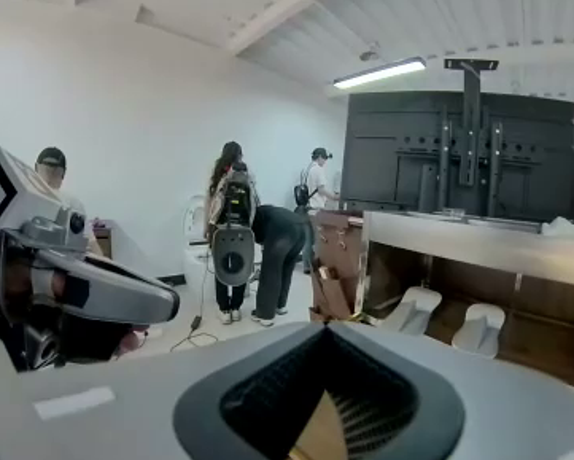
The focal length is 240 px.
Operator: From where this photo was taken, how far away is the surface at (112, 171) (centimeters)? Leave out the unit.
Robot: 241.3
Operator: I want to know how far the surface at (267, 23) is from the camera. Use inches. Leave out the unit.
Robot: 81.0
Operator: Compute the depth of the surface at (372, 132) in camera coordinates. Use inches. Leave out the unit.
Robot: 45.9
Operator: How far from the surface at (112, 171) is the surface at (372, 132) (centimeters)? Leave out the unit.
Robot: 273.3
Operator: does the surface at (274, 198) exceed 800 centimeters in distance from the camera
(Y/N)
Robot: N
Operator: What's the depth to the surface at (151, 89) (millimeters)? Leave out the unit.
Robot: 2458
